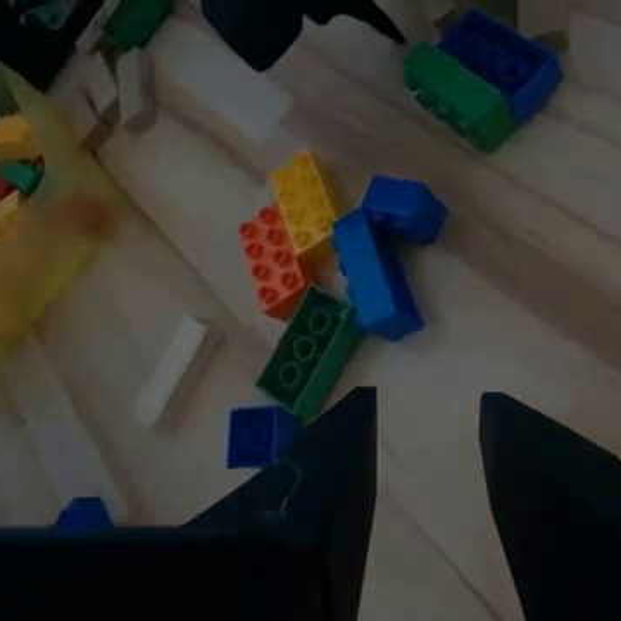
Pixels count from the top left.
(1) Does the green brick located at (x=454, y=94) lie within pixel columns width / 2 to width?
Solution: yes
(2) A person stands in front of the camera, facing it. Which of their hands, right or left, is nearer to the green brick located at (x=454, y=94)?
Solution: left
